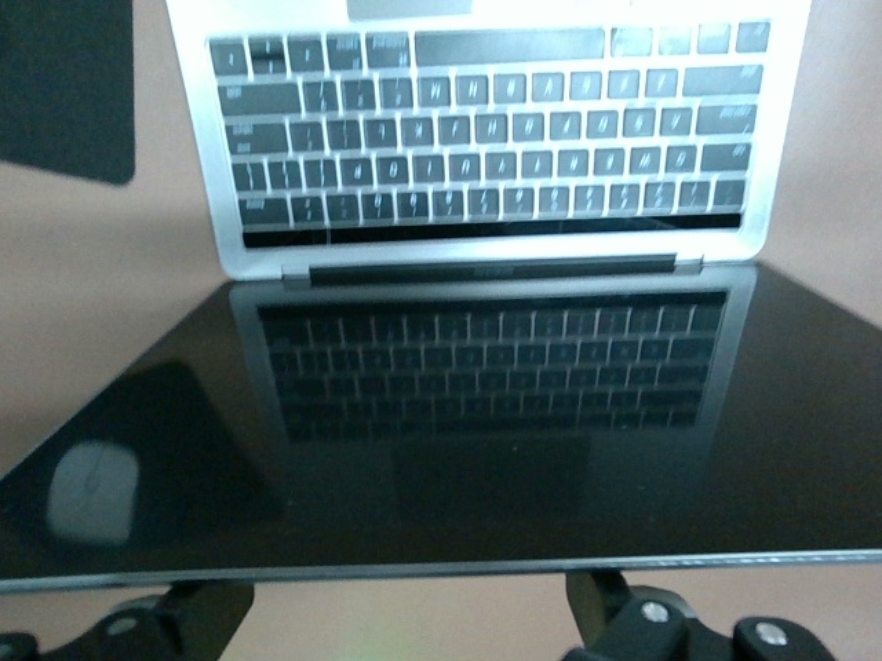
(1) I need the length of the keyboard near (372, 137). Give it in mm. A rough figure will do. Tell me briefly.
Solution: Around 269 mm long.
(2) gripper aperture needed for the keyboard near (372, 137)? Give it in mm. A rough figure will do. Tell me briefly.
Solution: roughly 98 mm
(3) How far is the keyboard near (372, 137) from where the picture was taken? Give it in mm. A rough figure will do. Tell me briefly.
Solution: 271 mm or so.
